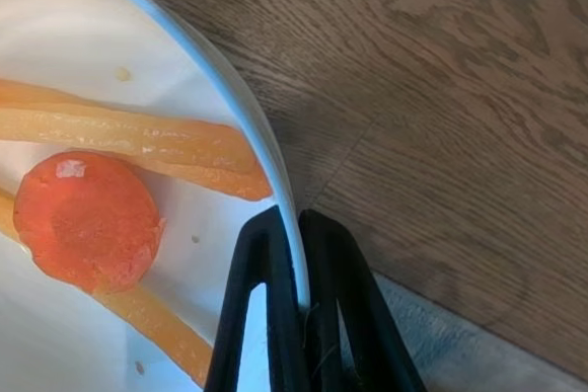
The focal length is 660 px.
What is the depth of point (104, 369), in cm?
16.4
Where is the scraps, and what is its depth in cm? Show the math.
Location: (78, 190)
Edges: (18, 190), (158, 247)
Size in the image = √((158 − 18)² + (247 − 190)²) = 151 px
Physical size ≈ 3.2 cm
Distance = focal length × physical size / size in the image = 660 × 3.2 / 151 = 14.0 cm
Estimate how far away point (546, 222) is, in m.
0.653
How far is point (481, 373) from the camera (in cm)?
77.6
